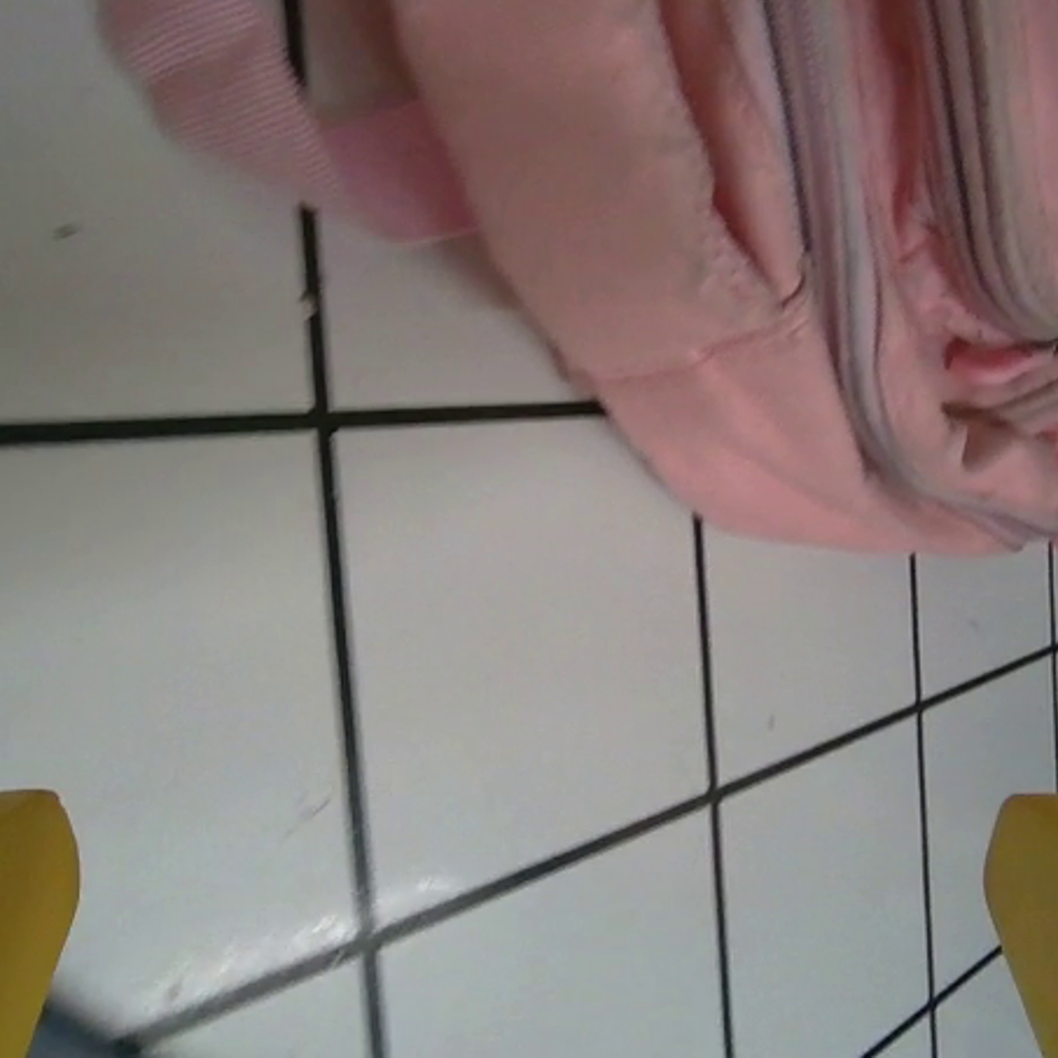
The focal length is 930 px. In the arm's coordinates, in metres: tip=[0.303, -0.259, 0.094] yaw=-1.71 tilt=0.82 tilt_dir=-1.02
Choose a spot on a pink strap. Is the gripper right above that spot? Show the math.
Pink strap: at (188, 29)
Going straight down, the gripper lands at: (218, 710)
Gap right in the image ~ -0.009 m
Gap up in the image ~ 0.114 m
Image right, in the arm's axes = (cos(yaw), sin(yaw)) = (cos(-1.71), sin(-1.71)) = (-0.139, -0.990)
Image up, in the arm's axes = (-sin(yaw), cos(yaw)) = (0.990, -0.139)
Move = gap right * image right + gap up * image up = -0.009 * (-0.139, -0.990) + 0.114 * (0.990, -0.139) = (0.114, -0.007) m
Target = tip + move = (0.303, -0.259) + (0.114, -0.007) = (0.417, -0.266) m
Length of the move = sqrt(0.114**2 + (-0.007)**2) = 0.114 m
Lined up (within 0.02 m)? 0.114 >= 0.02, so no
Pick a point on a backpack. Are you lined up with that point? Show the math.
Backpack: at (853, 316)
Going straight down, the gripper lands at: (218, 710)
Gap right in the image ~ 0.100 m
Gap up in the image ~ 0.072 m
Image right, in the arm's axes = (cos(yaw), sin(yaw)) = (cos(-1.71), sin(-1.71)) = (-0.139, -0.990)
Image up, in the arm's axes = (-sin(yaw), cos(yaw)) = (0.990, -0.139)
Move = gap right * image right + gap up * image up = 0.100 * (-0.139, -0.990) + 0.072 * (0.990, -0.139) = (0.057, -0.109) m
Target = tip + move = (0.303, -0.259) + (0.057, -0.109) = (0.360, -0.368) m
Length of the move = sqrt(0.057**2 + (-0.109)**2) = 0.123 m
Lined up (within 0.02 m)? 0.123 >= 0.02, so no
